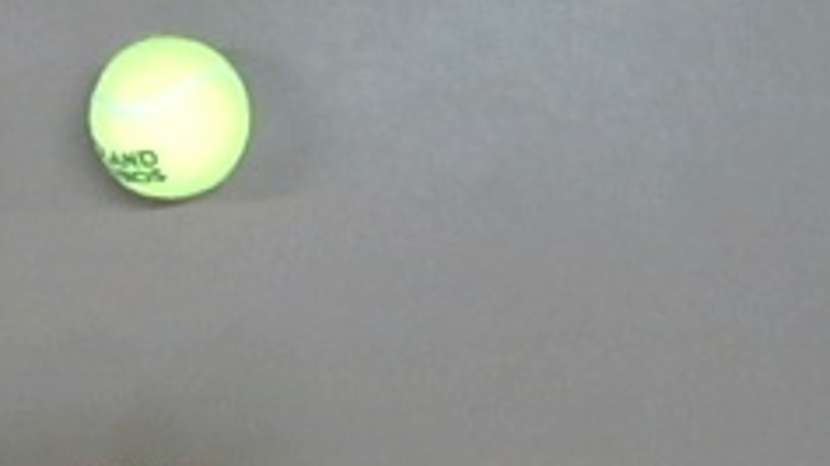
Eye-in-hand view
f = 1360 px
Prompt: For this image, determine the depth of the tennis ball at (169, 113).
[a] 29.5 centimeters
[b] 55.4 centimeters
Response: [b]

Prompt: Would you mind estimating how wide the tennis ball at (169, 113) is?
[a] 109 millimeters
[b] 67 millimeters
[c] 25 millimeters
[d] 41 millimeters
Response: [b]

